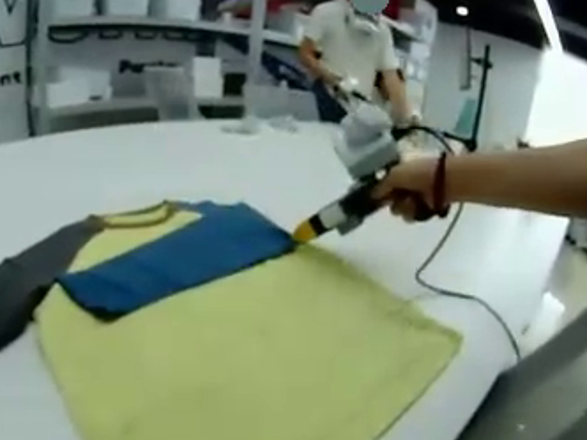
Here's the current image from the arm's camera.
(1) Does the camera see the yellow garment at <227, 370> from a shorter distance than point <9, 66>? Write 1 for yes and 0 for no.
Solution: 1
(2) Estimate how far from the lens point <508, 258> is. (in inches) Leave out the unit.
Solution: 26.4
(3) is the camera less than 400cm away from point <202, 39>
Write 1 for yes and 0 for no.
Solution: 1
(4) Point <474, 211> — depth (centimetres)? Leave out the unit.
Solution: 93.3
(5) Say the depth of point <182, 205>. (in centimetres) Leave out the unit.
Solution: 54.5
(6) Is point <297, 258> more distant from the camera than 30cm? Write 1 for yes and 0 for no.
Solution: 1
